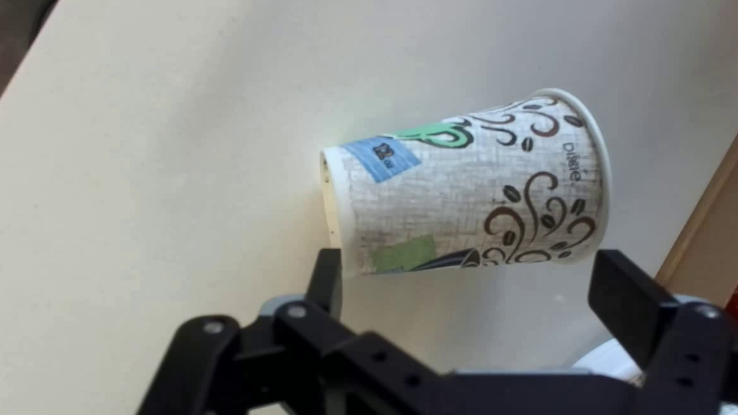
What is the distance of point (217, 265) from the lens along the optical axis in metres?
0.232

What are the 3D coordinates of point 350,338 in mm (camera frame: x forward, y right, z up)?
(99, -4, -28)

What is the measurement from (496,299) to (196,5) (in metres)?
0.233

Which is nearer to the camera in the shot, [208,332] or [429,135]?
[208,332]

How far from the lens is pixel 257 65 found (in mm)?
221

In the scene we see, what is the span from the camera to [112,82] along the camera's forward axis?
0.664 ft

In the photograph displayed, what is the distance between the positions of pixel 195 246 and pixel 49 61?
97 mm

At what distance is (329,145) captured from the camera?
24.0 cm

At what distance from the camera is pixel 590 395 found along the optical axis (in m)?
0.088

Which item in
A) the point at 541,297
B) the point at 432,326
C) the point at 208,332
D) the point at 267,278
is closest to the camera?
the point at 208,332

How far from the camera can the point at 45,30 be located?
19.1cm

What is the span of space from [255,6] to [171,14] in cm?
3.7

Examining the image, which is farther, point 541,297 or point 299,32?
point 541,297

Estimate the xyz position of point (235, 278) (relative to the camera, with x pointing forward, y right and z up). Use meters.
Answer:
(0.236, -0.067, -0.036)

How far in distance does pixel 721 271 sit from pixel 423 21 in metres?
0.264

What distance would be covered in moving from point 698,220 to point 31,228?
413 mm

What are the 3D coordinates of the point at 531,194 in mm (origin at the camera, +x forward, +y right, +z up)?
(198, 69, 6)

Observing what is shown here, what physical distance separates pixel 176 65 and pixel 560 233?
0.610 ft

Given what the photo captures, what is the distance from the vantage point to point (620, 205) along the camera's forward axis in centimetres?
31.8

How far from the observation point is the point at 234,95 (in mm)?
220

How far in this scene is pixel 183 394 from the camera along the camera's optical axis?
0.087m

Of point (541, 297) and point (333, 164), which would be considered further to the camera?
point (541, 297)

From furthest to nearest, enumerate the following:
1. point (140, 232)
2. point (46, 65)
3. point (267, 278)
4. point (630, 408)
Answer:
point (267, 278)
point (140, 232)
point (46, 65)
point (630, 408)
